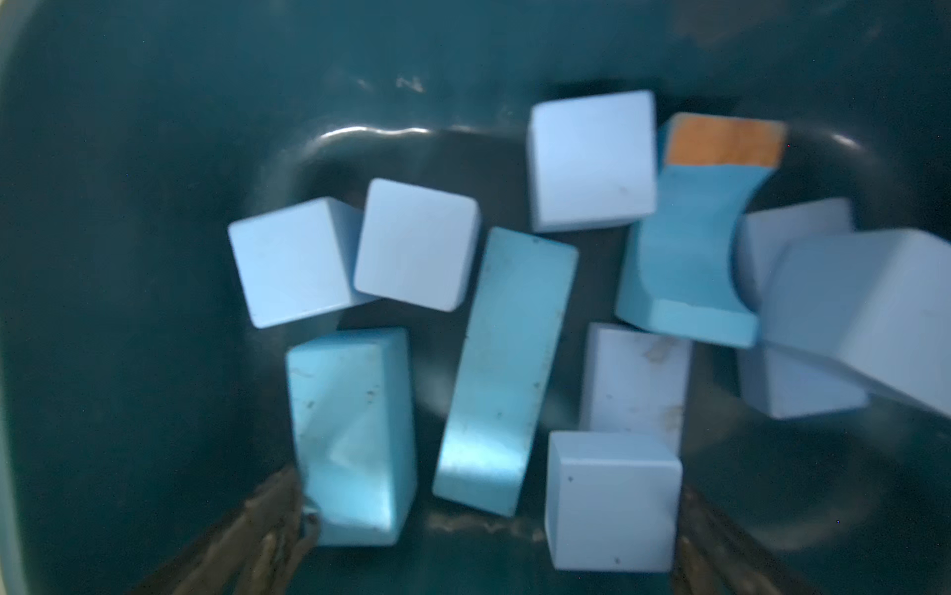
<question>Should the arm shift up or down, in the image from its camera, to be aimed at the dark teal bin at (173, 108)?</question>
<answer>Up.</answer>
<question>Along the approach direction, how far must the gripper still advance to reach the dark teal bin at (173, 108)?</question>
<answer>Approximately 3.4 cm.</answer>
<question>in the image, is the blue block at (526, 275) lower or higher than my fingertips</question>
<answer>Higher.</answer>
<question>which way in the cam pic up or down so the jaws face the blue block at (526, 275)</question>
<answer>Up.</answer>
